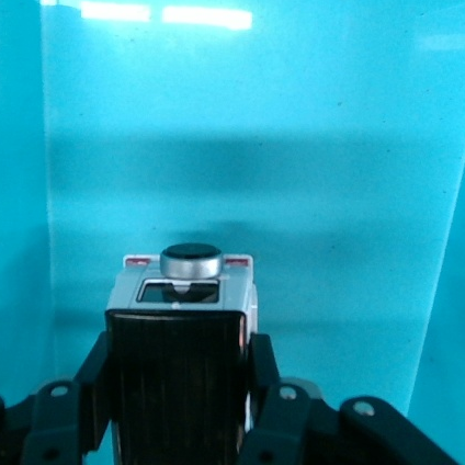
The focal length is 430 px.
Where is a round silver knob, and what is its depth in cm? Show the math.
Pixel: (182, 261)
Endpoints: (160, 261), (222, 261)
Apparent span = 222 - 160 = 62 px
Actual span ~ 2.2 cm
Distance from the camera = focal length * actual span / apparent span = 430 * 2.2 / 62 = 15.3 cm
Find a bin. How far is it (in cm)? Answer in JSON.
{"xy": [336, 111], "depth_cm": 21.5}
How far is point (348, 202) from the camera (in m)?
0.229
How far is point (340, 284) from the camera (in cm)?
24.2
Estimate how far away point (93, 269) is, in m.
0.230
